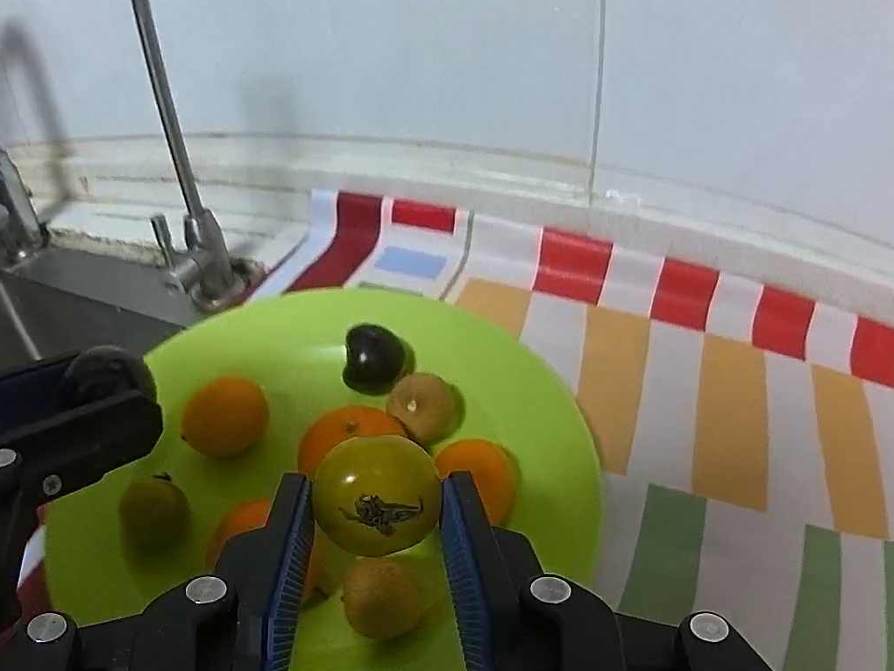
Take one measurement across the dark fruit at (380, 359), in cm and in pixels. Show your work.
Real span ≈ 2.8 cm
Opposite edges: (346, 357), (410, 362)
Apparent span = √((410 − 346)² + (362 − 357)²) = 64 px
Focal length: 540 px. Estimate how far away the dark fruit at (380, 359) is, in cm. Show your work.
Distance = focal length × real span / apparent span = 540 × 2.8 / 64 = 23.6 cm
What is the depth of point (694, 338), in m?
0.256
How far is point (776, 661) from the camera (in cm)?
12.8
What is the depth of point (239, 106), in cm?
36.2
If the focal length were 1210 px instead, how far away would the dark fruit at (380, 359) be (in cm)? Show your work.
Distance = focal length × real span / apparent span = 1210 × 2.8 / 64 = 52.9 cm
